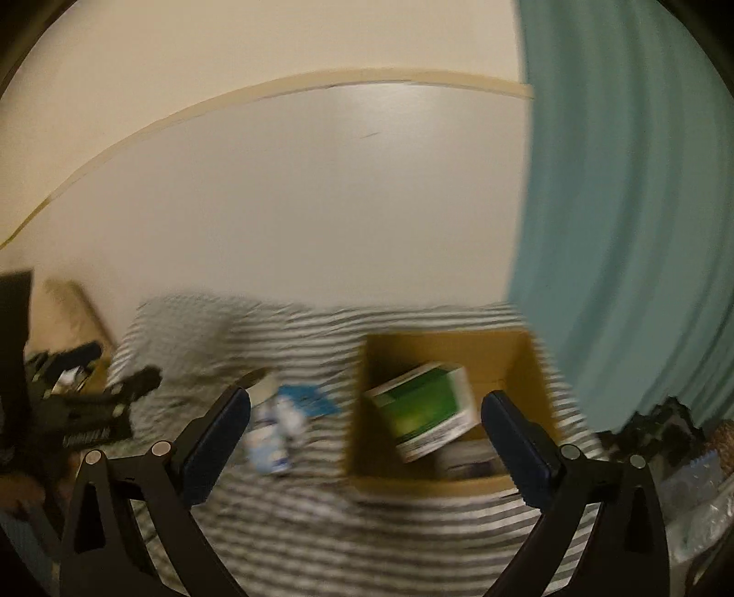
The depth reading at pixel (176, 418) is 0.379 m.
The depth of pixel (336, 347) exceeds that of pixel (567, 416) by 0.145 m.
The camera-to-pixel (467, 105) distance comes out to 0.329 m.
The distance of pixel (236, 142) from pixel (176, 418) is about 0.475 m.
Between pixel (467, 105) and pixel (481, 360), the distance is 0.376 m.
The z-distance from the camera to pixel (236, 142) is 0.375 m.
